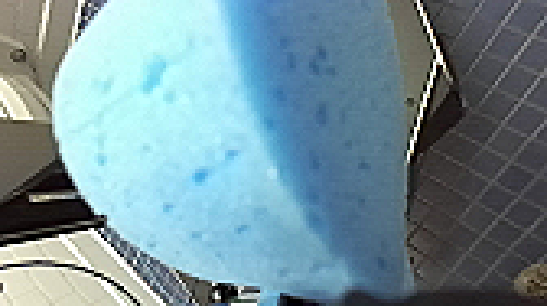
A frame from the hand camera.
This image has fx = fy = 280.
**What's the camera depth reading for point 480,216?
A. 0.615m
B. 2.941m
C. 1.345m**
A.

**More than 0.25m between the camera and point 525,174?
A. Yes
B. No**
A.

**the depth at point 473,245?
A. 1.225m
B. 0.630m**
B.

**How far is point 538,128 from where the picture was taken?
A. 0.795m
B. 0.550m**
B.

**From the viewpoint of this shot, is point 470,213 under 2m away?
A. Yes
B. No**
A.

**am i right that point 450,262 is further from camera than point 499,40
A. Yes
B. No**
A.

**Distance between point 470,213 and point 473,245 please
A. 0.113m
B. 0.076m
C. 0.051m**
B.

